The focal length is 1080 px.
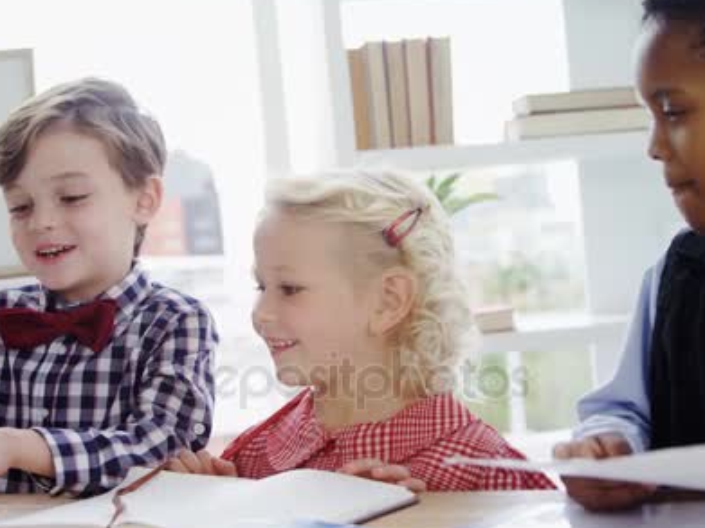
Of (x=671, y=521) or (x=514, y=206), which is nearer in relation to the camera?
(x=671, y=521)

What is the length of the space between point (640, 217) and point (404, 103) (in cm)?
72

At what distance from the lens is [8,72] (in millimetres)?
2560

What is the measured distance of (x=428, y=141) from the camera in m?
2.45

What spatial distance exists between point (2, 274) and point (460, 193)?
1202 millimetres

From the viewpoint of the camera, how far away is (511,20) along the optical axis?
2.83 metres

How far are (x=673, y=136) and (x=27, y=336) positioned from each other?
1.00 metres

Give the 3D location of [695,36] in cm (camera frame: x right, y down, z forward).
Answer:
(34, -23, 108)

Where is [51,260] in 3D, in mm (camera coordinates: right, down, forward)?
(-456, -5, 1637)

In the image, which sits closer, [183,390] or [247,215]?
[183,390]

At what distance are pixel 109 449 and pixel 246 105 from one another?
1.70 metres

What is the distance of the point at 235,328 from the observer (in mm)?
2869

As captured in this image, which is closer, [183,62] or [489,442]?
[489,442]

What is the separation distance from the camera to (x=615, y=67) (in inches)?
106

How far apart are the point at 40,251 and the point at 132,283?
15 centimetres

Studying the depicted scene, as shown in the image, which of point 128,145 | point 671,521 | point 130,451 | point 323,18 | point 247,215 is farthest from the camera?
point 247,215

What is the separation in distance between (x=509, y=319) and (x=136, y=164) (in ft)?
3.40

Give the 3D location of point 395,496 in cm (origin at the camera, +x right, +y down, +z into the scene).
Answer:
(4, 22, 103)

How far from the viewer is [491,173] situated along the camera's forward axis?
3074mm

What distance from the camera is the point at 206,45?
2.94 m

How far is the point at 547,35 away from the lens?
2.82 m

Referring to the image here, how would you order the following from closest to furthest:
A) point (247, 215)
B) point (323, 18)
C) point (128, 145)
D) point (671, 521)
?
point (671, 521) → point (128, 145) → point (323, 18) → point (247, 215)

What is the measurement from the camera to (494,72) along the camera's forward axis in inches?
113
